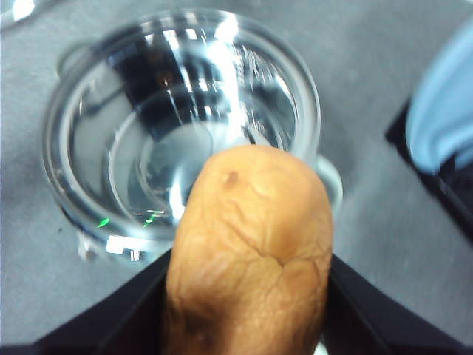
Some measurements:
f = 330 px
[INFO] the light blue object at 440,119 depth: 35.6 centimetres
